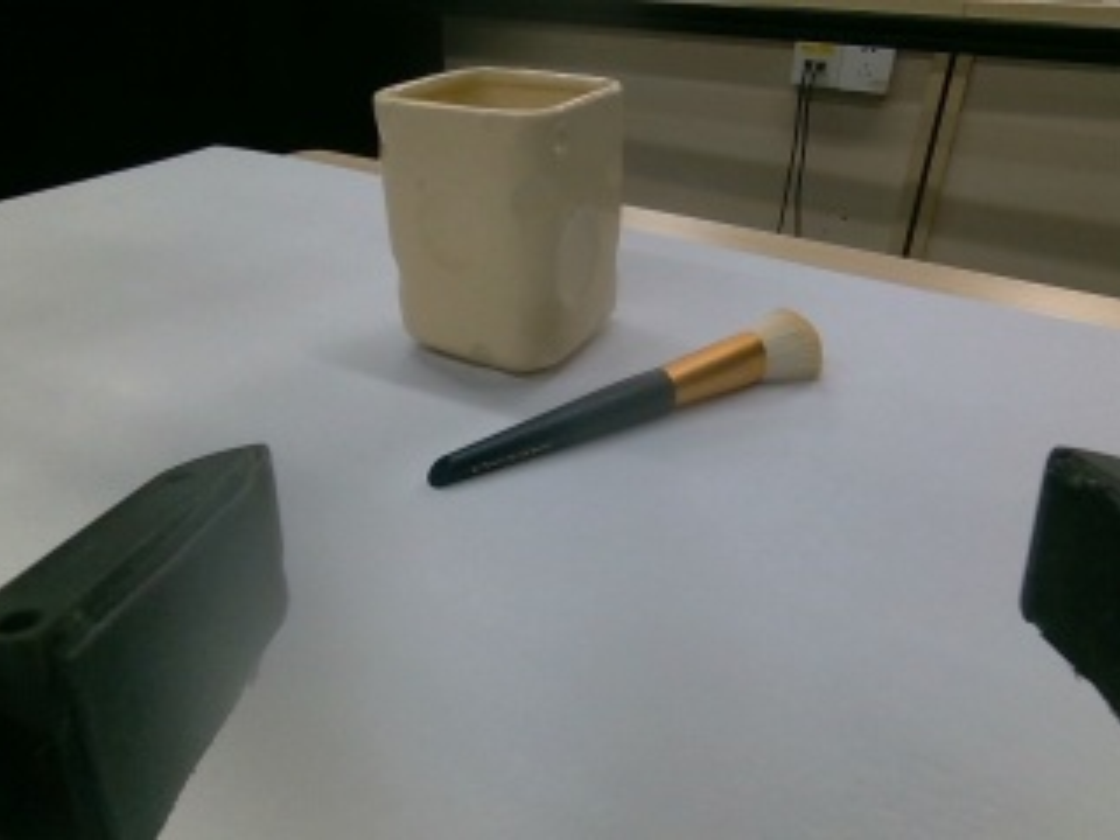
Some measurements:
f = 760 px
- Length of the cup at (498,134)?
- 13.7 cm
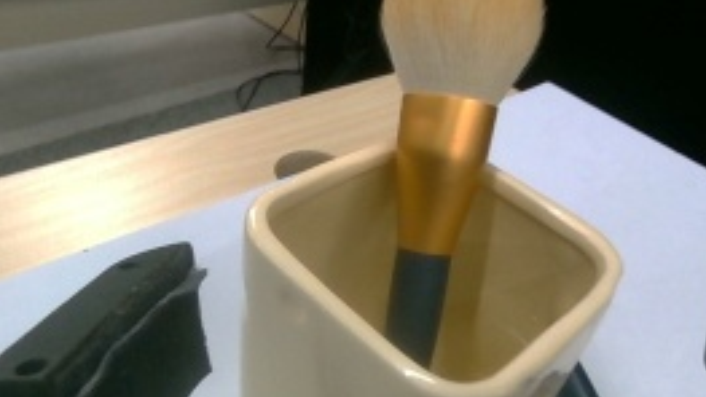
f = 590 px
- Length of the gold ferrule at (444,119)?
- 4.3 cm
